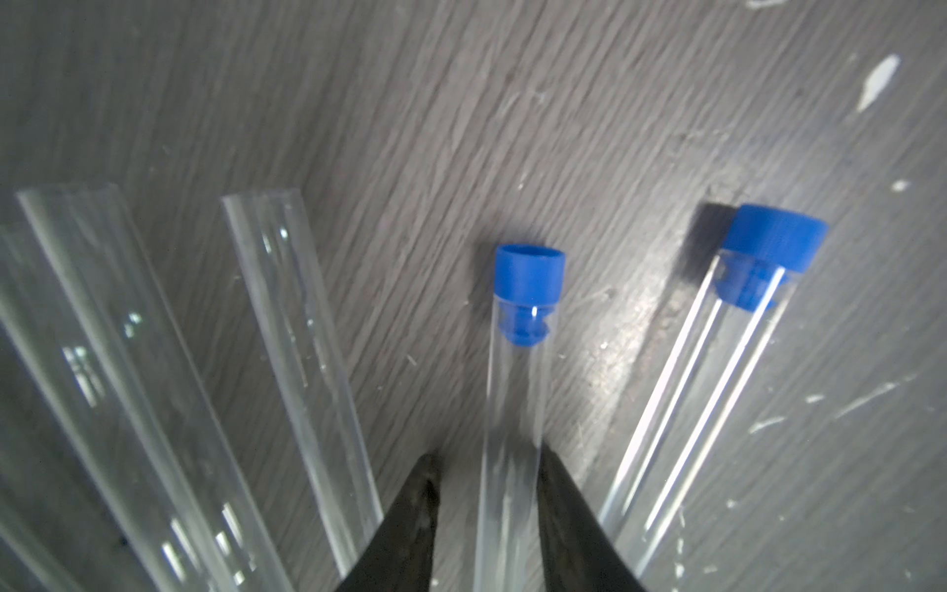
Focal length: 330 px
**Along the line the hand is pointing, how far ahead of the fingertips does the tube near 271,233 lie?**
The tube near 271,233 is 1.7 cm ahead.

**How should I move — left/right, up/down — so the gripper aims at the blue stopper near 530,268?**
Move the gripper 1.2 cm to the right and 5.9 cm up.

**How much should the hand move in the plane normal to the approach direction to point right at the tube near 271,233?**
Translate 5.1 cm to the left and 6.3 cm up.

